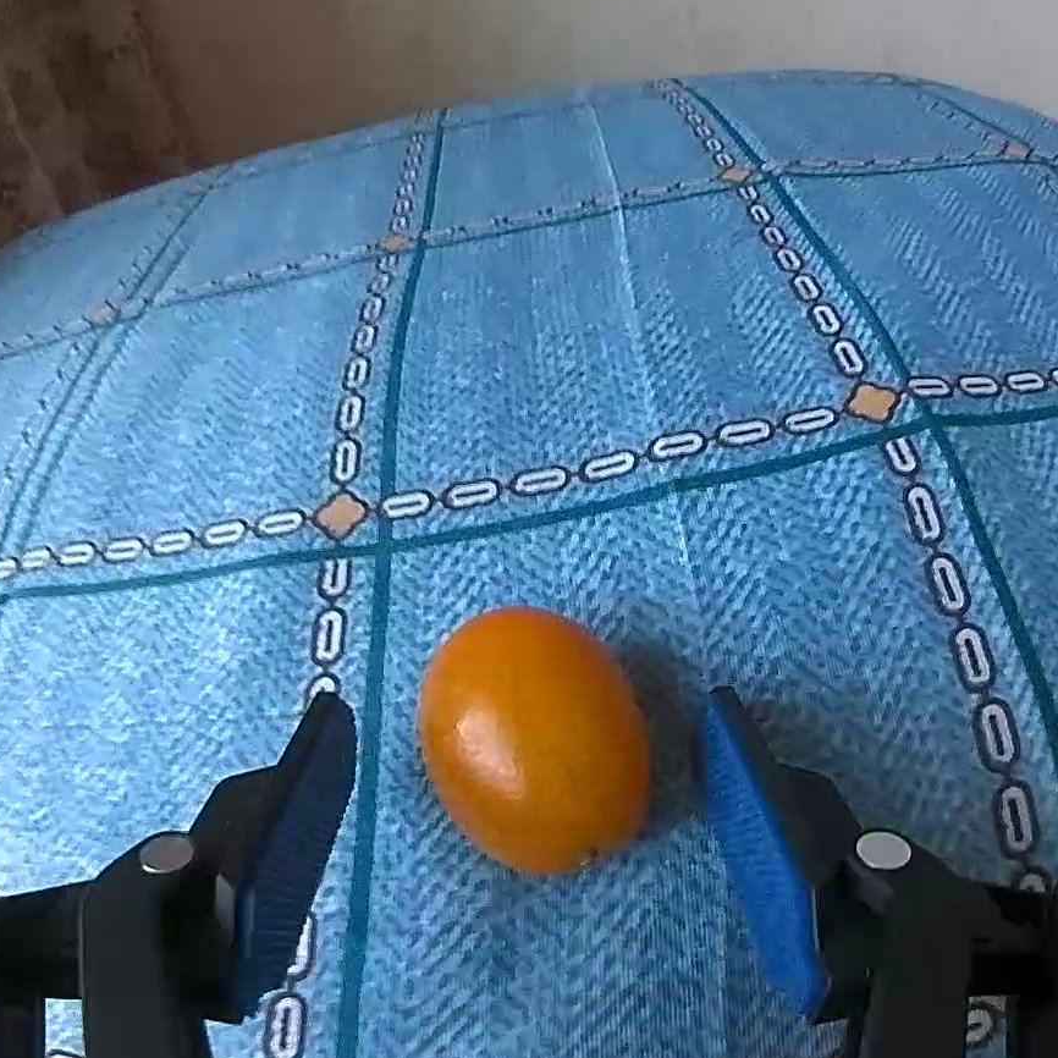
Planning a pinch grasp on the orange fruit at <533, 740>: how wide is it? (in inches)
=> Maybe 1.3 in.
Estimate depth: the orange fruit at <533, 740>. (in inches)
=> Estimated at 4.0 in.
